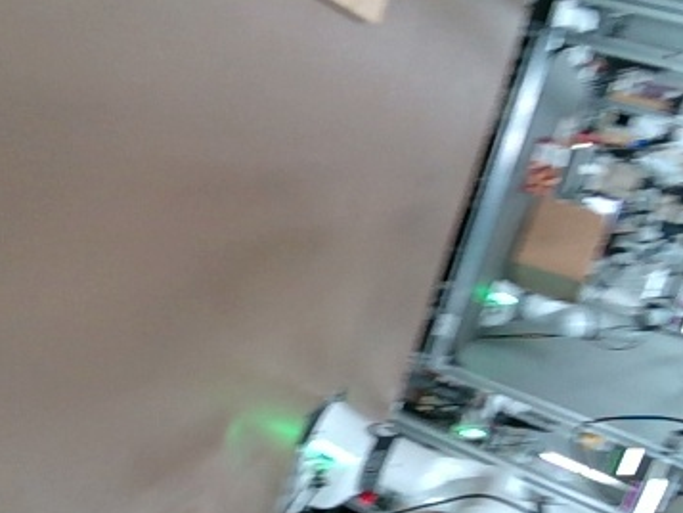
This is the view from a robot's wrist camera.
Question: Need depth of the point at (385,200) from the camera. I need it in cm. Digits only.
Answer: 130.1

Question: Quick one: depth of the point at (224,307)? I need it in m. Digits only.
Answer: 0.847

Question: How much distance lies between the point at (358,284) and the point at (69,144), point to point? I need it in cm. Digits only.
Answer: 83.5

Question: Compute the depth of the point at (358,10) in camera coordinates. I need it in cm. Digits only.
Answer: 88.7

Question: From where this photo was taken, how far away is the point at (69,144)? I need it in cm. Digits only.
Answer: 52.7

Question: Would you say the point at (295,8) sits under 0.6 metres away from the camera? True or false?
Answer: False

